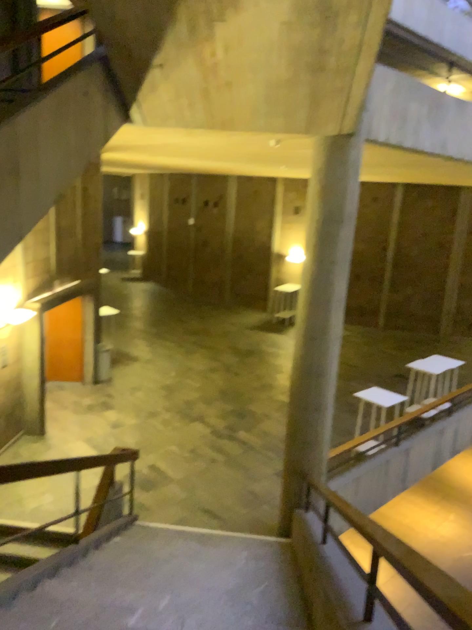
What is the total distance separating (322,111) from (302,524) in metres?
3.68

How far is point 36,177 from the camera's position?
146 inches

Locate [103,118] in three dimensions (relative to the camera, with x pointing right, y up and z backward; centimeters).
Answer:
(-119, 171, -475)

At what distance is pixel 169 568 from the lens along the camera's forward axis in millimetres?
4262

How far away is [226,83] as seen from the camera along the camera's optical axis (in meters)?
4.80

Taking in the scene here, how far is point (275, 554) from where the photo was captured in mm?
4902

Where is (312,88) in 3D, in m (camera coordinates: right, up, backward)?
(0.68, 1.95, -4.68)

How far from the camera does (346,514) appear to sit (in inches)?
103

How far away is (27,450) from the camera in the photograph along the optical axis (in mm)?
4195

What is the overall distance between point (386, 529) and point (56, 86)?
367 centimetres

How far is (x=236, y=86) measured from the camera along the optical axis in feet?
15.8

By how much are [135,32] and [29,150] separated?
1440 millimetres

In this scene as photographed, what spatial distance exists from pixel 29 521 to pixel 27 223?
6.95 ft

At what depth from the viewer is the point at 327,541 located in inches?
141

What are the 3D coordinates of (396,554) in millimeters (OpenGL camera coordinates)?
(554, -846, -1818)

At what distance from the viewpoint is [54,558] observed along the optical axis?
3.88 m
